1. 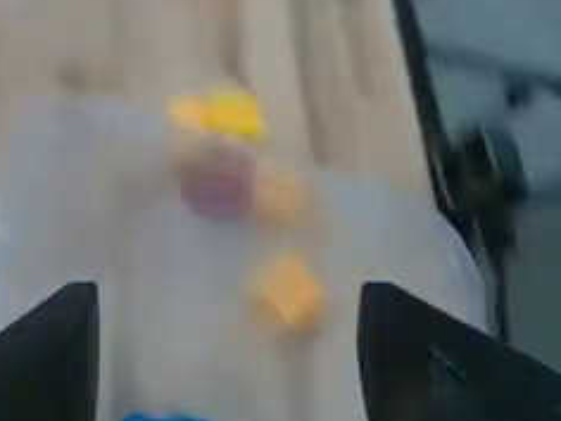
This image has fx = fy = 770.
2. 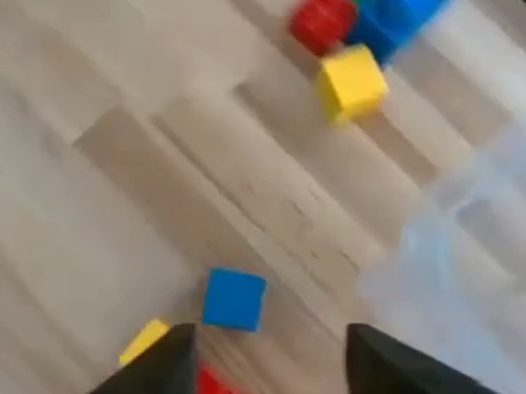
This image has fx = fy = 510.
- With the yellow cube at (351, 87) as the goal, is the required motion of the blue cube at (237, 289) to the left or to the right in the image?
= right
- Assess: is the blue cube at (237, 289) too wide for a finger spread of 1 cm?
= yes
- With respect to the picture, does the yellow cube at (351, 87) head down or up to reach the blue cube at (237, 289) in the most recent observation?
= down
